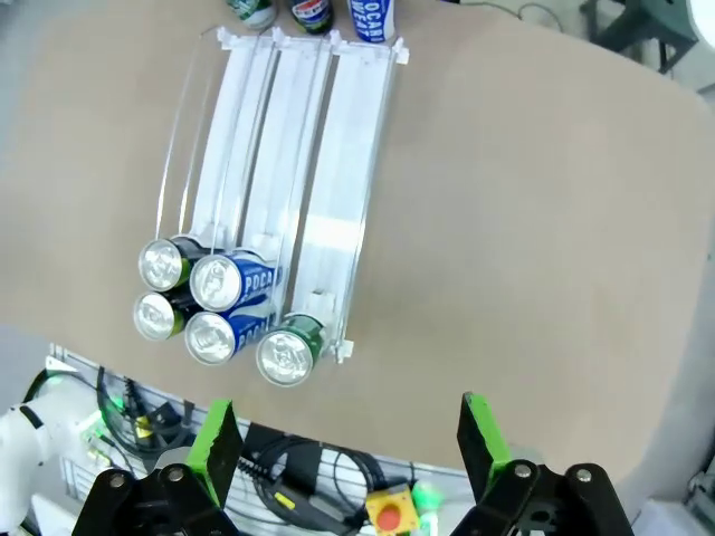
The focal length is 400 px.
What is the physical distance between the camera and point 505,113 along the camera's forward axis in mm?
441

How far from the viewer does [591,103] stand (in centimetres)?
42.5

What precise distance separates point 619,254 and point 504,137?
0.683ft

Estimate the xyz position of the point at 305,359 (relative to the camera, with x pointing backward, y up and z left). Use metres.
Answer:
(-0.350, -0.070, 0.046)

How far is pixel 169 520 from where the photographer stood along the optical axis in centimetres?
8.3

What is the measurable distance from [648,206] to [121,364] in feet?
2.554

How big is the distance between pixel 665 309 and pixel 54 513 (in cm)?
136.4

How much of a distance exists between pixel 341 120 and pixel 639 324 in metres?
0.465

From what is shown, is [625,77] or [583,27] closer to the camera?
[625,77]

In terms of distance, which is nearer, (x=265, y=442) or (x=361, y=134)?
(x=361, y=134)

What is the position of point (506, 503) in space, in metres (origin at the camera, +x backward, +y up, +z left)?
(-0.080, -0.052, -0.034)

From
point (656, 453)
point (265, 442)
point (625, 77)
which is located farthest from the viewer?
point (656, 453)

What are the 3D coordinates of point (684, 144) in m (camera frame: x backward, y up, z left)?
(-0.414, 0.186, -0.453)

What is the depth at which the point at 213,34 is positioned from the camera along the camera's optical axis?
18.34 inches

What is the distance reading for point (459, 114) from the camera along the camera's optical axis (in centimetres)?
44.7

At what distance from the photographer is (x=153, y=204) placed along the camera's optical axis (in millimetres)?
502

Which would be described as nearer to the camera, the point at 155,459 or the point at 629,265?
the point at 629,265

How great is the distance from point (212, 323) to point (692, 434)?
1.999m

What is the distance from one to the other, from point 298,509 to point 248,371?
31.6 cm

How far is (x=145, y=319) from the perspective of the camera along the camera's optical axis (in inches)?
15.12

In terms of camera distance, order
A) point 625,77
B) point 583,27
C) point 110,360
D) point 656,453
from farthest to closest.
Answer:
point 656,453
point 583,27
point 110,360
point 625,77

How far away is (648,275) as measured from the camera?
44.1 centimetres

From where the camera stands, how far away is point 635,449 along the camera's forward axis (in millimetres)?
466
